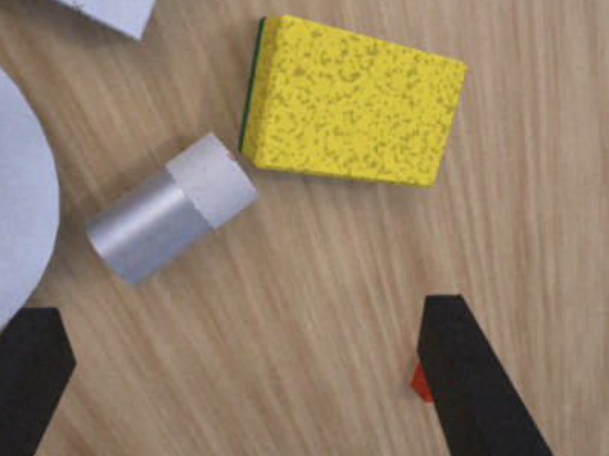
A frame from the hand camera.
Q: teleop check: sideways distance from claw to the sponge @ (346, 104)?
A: 3.6 centimetres to the right to line up with the sponge @ (346, 104).
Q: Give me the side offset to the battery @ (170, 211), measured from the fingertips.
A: 3.3 centimetres to the left, approximately.
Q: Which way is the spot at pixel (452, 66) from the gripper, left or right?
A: Pretty sure it's right.
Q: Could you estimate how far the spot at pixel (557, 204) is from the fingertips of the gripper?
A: It measures 26.2 centimetres.
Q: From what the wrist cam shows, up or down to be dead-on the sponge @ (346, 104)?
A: Move up in the image.
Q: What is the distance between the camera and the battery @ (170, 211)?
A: Close to 18.0 centimetres.
